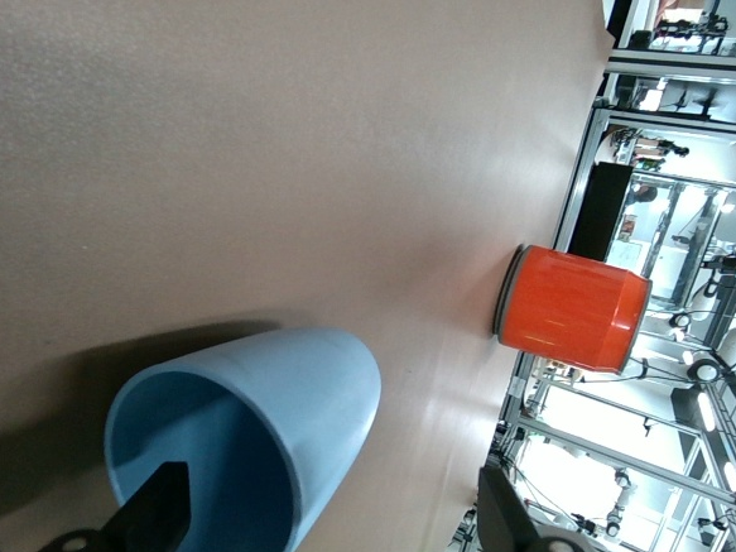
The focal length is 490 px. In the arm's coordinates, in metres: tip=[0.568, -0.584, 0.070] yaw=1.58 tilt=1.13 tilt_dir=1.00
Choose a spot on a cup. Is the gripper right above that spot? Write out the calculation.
Cup: at (317, 403)
Spot straight below the gripper: (324, 489)
Error right in the picture: about 0.015 m
Error up in the picture: about 0.022 m
Picture right, in the arm's axes = (cos(yaw), sin(yaw)) = (cos(1.58), sin(1.58)) = (-0.009, 1.000)
Picture up, in the arm's axes = (-sin(yaw), cos(yaw)) = (-1.000, -0.009)
Move = error right * picture right + error up * picture up = 0.015 * (-0.009, 1.000) + 0.022 * (-1.000, -0.009) = (-0.022, 0.015) m
Goal = tip + move = (0.568, -0.584) + (-0.022, 0.015) = (0.546, -0.569) m
Distance to move = sqrt((-0.022)^2 + 0.015^2) = 0.027 m
Lined up (within 0.02 m)? 0.027 >= 0.02, so no
